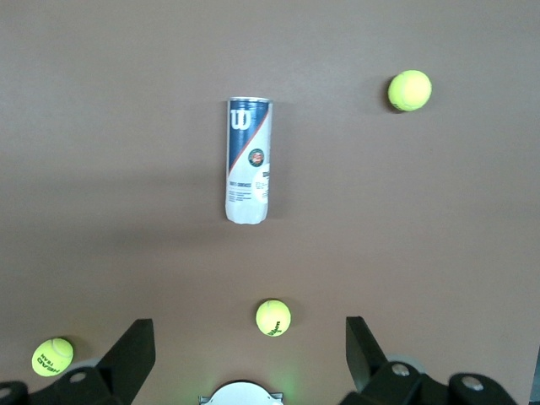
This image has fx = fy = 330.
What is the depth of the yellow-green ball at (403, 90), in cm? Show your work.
Physical size ≈ 6.7 cm
Endpoints: (388, 90), (431, 90)
Apparent size = 431 - 388 = 43 px
Distance from the camera = focal length × physical size / apparent size = 330 × 6.7 / 43 = 51.4 cm
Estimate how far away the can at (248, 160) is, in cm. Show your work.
Physical size ≈ 20.5 cm
Endpoints: (247, 223), (250, 97)
Apparent size = √((250 - 247)² + (223 - 97)²) = 126 px
Distance from the camera = focal length × physical size / apparent size = 330 × 20.5 / 126 = 53.7 cm
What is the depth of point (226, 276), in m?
0.657
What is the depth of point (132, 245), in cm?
63.2
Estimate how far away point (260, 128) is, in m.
0.524
